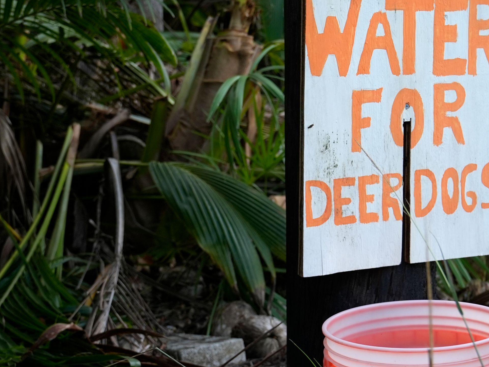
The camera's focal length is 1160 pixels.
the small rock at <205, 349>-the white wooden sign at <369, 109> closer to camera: the white wooden sign
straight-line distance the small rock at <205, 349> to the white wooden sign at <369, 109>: 0.68 meters
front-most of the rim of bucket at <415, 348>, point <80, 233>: the rim of bucket at <415, 348>
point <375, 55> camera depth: 1.96 meters
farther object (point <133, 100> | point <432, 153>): point <133, 100>
